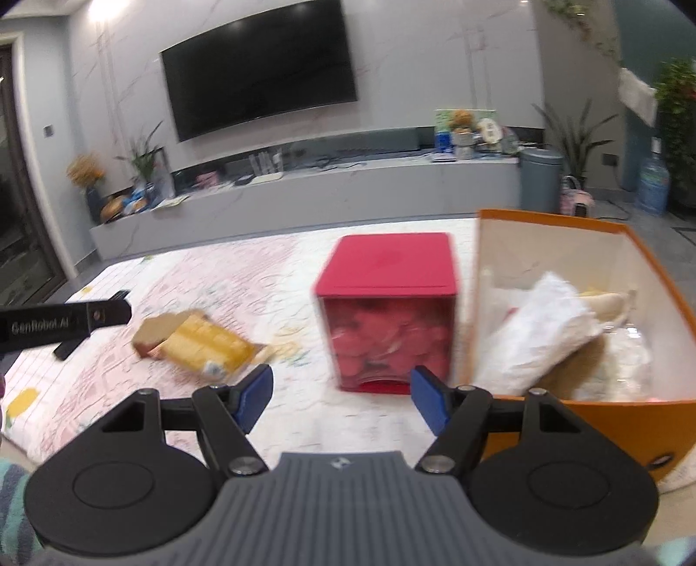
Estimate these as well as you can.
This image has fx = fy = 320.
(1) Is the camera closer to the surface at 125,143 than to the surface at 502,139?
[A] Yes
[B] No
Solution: [B] No
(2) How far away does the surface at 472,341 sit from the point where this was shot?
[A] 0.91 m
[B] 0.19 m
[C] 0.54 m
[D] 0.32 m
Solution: [B] 0.19 m
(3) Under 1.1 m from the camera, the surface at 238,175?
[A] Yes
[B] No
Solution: [B] No
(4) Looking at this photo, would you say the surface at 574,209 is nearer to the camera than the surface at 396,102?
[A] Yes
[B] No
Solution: [A] Yes
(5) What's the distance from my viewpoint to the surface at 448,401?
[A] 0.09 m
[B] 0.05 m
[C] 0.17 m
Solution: [A] 0.09 m
